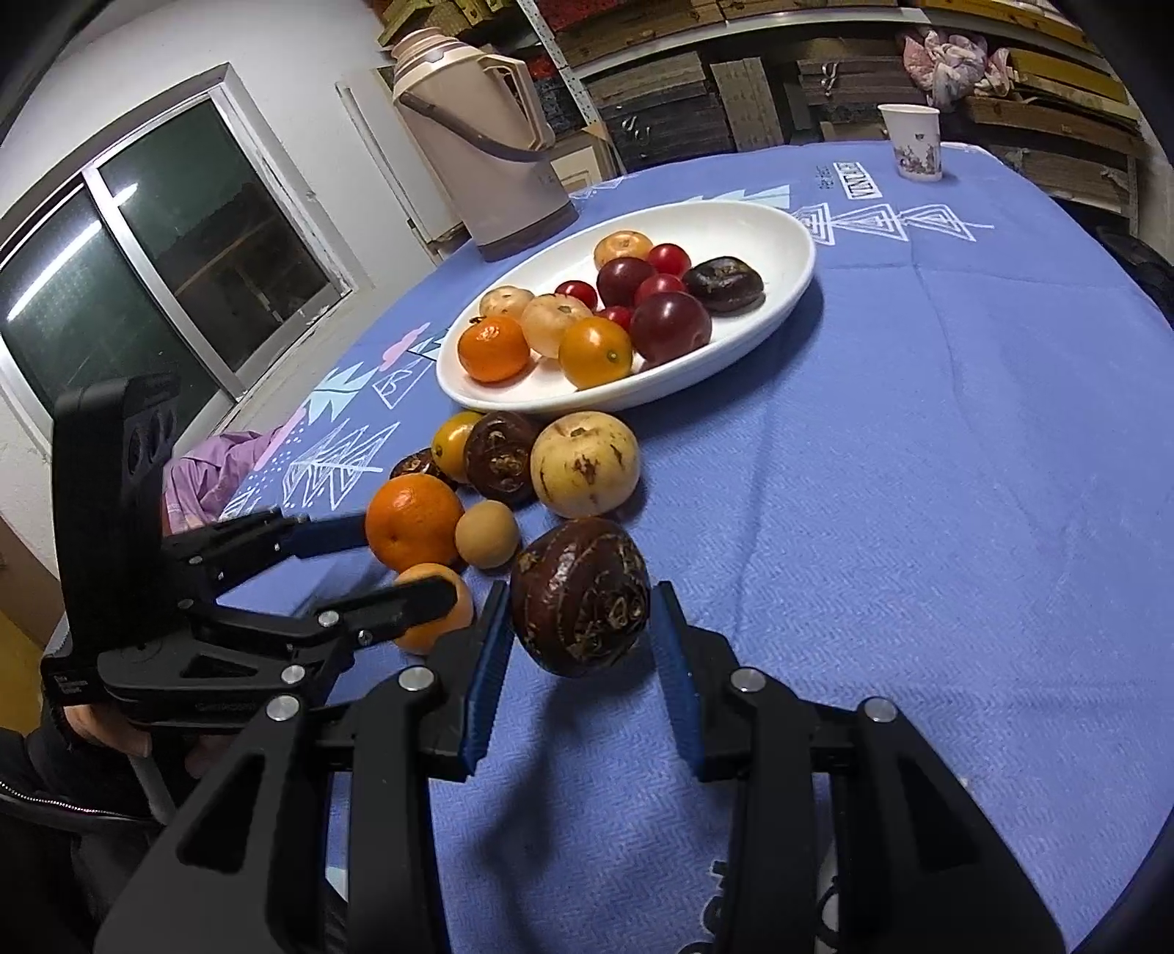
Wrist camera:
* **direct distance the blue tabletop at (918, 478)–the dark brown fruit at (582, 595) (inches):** 5
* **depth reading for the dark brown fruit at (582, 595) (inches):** 4
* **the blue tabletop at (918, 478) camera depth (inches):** 5
